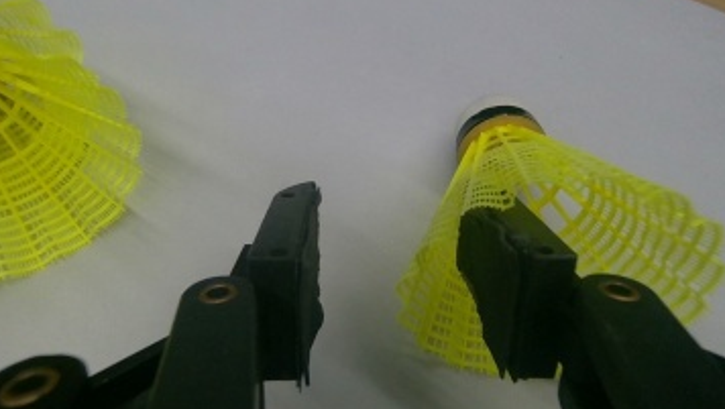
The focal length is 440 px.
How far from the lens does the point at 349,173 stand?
5.80 inches

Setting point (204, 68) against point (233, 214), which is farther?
point (204, 68)

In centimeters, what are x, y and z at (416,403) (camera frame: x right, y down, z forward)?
(1.3, 5.0, 11.2)

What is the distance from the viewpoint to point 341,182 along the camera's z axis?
14.5 centimetres

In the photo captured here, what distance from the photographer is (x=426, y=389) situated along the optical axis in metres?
0.114

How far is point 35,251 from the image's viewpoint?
0.392 feet

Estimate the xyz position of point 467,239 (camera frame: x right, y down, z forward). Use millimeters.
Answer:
(20, 7, 87)

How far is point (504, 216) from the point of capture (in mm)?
80

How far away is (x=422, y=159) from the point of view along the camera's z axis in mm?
154

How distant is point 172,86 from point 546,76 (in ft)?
0.493

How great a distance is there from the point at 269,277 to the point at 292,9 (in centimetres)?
15.7

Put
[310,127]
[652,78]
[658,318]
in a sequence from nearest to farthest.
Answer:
[658,318]
[310,127]
[652,78]

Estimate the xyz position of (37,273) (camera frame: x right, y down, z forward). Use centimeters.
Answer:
(-8.8, 1.9, 11.8)

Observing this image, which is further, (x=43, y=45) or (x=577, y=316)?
(x=43, y=45)

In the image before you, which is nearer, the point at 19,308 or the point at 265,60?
the point at 19,308

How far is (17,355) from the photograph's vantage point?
0.107m

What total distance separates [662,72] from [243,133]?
18.3 cm

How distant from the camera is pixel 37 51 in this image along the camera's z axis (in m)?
0.111

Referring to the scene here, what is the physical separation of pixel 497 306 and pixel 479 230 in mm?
14

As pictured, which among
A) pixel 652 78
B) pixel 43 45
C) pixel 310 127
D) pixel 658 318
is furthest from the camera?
pixel 652 78

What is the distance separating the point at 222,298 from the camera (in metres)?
0.067

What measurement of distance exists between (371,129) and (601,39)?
4.99 inches
